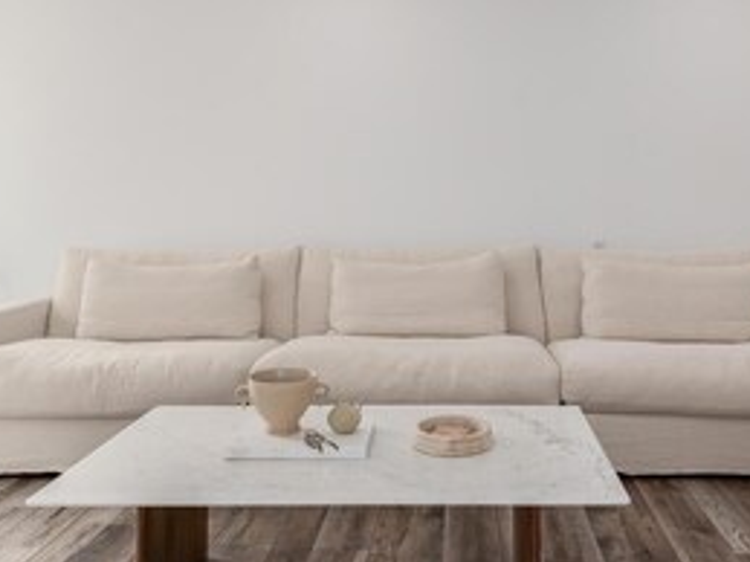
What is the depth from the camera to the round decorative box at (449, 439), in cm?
208.6
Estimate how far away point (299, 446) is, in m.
2.092
